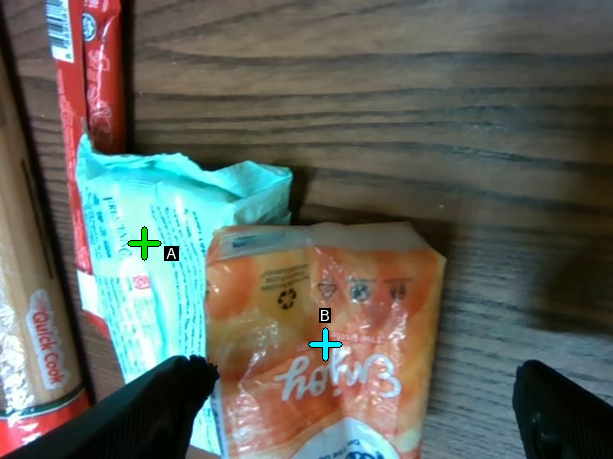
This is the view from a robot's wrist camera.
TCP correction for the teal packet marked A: left: 6.4 cm; up: 1.6 cm
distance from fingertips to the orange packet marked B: 1.1 cm
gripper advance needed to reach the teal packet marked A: 3.8 cm
